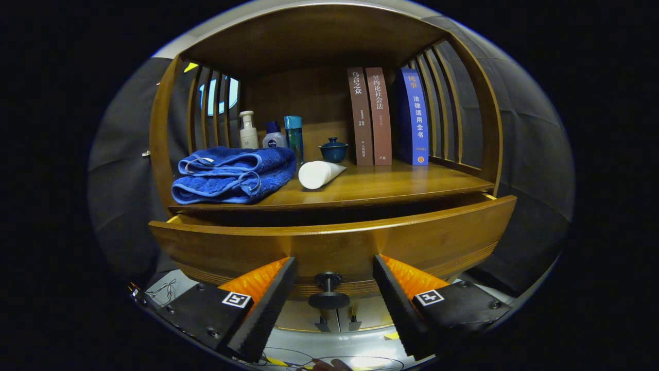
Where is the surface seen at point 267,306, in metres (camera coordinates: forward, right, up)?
(0.065, -0.036, -0.071)

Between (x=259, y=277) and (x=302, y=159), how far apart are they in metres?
0.331

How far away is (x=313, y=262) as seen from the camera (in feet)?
0.428

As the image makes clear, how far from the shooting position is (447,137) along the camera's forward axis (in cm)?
28.4

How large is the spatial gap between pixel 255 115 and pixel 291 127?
8.62 inches

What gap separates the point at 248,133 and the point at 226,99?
0.160 metres

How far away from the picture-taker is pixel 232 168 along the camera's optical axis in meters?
0.193

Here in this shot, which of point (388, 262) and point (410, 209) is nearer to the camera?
point (388, 262)

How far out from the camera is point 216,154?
239mm

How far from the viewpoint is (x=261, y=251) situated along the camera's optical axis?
0.125 meters

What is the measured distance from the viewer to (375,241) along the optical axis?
0.126m

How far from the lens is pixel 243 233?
0.122 meters

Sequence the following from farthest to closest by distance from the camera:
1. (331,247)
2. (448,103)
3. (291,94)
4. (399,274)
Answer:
(291,94) > (448,103) > (331,247) > (399,274)

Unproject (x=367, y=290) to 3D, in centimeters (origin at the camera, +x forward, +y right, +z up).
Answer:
(13.9, 3.4, -11.2)

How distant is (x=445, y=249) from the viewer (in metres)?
0.135

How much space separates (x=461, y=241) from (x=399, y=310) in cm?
12.2

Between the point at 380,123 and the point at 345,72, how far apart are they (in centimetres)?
28.7

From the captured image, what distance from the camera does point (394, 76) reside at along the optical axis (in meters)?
0.399

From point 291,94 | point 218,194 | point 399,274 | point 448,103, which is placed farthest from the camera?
point 291,94

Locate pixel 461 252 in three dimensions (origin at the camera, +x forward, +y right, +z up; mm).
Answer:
(140, 146, -79)

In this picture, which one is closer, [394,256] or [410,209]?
[394,256]

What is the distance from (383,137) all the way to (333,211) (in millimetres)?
244

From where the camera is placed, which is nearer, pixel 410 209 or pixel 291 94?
pixel 410 209
